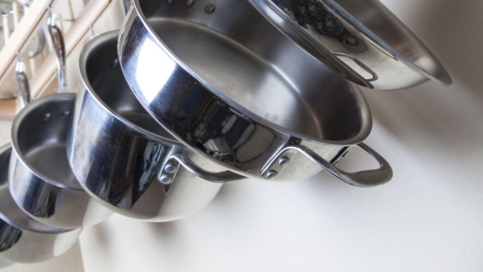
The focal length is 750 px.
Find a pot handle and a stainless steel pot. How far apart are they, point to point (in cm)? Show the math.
Pot handle: pixel (344, 175), depth ≈ 65.4 cm
Stainless steel pot: pixel (237, 79), depth ≈ 87.9 cm
Difference in the image plane ≈ 11.9 cm
Depth difference = 87.9 − 65.4 = 22.5 cm
Total distance = √(difference in the image plane² + depth difference²) = √(11.9² + 22.5²) = 25.5 cm
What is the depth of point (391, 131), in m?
0.81
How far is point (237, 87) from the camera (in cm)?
86.3
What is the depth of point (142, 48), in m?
0.72
